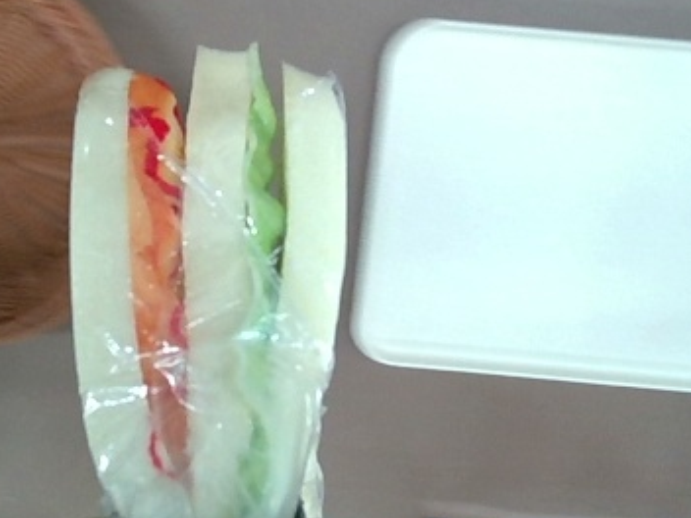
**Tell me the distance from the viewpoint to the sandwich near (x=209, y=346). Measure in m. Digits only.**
0.124

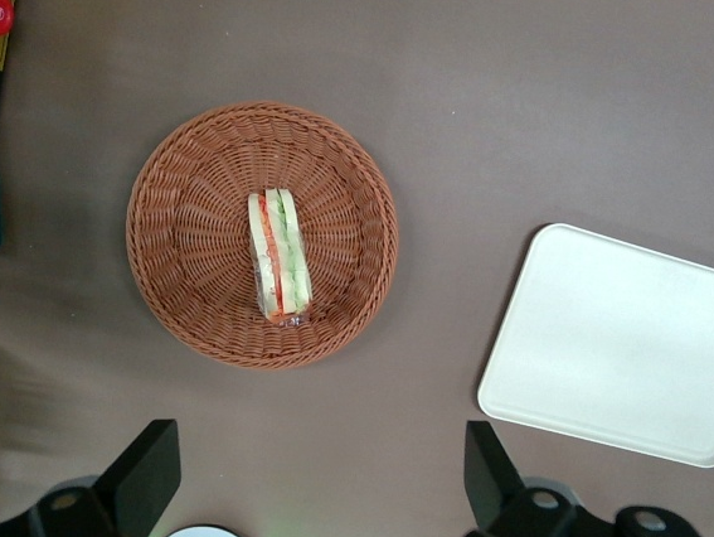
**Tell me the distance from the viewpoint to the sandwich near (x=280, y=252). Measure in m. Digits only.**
0.500

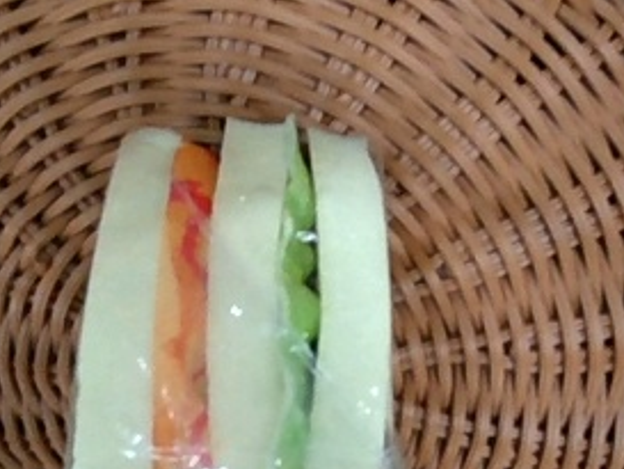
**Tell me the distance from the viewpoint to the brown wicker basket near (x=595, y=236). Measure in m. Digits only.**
0.178

